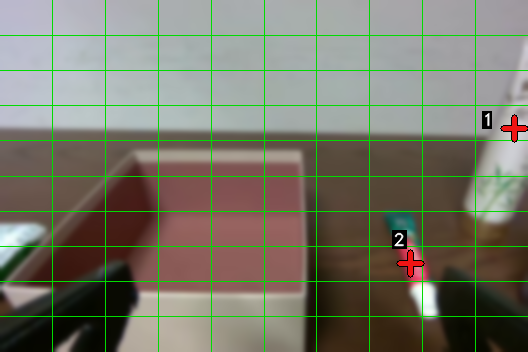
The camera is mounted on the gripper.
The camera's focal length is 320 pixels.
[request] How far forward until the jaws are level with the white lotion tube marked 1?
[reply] 21.0 centimetres along the approach axis.
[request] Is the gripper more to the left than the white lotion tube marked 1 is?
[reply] Yes
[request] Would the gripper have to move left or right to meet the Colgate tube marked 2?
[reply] Right!
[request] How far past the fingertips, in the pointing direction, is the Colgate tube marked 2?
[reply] Estimated 16.8 centimetres.
